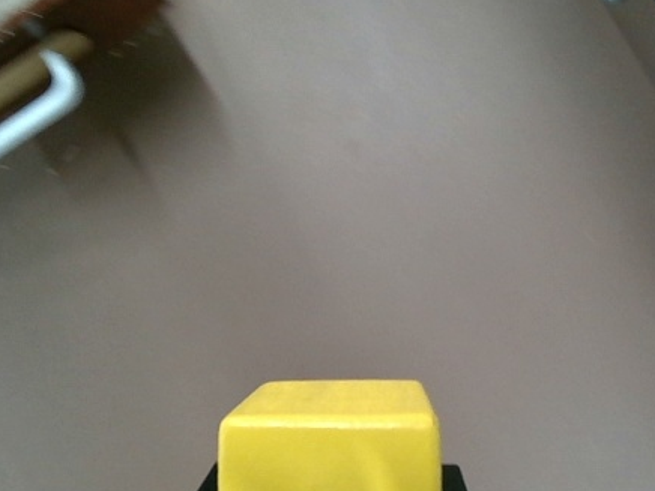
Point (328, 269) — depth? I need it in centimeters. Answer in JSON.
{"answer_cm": 54.3}
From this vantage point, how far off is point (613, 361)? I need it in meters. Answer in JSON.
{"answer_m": 0.507}
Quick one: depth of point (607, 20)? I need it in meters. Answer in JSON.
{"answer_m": 0.513}
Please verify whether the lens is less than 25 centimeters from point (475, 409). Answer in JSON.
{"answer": false}
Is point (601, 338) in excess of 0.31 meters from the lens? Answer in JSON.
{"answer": true}
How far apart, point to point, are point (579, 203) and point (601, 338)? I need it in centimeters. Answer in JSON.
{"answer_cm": 12.6}
